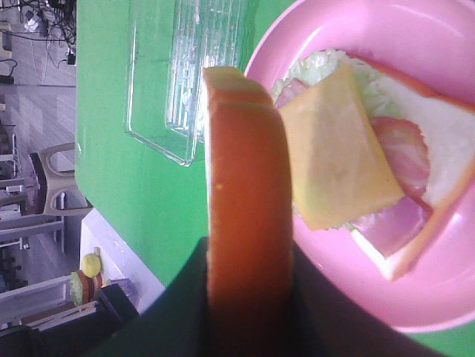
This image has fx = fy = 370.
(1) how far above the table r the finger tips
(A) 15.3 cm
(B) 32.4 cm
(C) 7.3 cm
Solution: (A) 15.3 cm
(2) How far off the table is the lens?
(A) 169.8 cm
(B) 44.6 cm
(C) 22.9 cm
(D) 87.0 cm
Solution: (C) 22.9 cm
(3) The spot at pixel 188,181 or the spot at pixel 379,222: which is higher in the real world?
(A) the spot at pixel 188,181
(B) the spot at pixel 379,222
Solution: (B) the spot at pixel 379,222
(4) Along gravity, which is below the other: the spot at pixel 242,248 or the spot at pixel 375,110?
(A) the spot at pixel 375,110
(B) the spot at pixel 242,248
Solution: (A) the spot at pixel 375,110
